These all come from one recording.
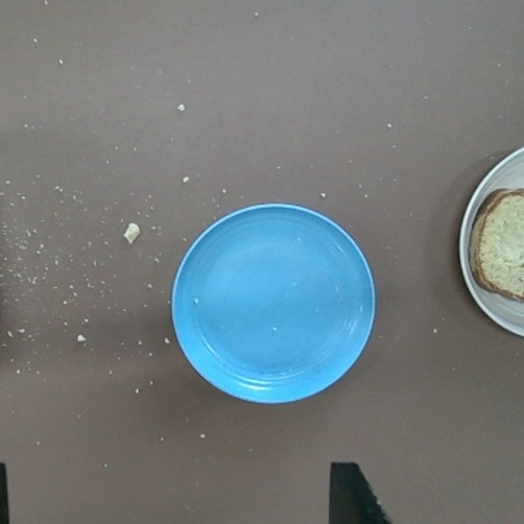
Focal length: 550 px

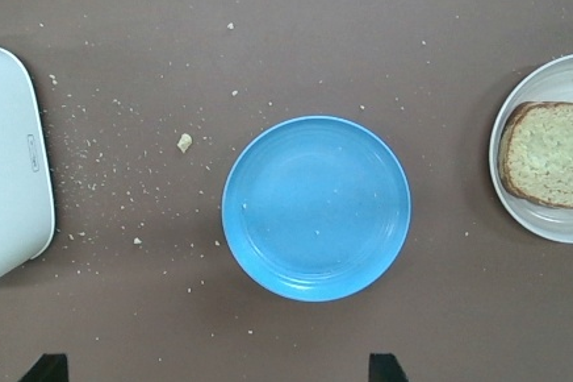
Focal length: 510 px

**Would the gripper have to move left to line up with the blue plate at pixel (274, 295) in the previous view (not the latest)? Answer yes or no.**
no

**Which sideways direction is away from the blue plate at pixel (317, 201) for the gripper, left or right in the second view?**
left

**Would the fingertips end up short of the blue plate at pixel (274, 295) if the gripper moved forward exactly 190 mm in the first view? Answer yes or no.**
yes

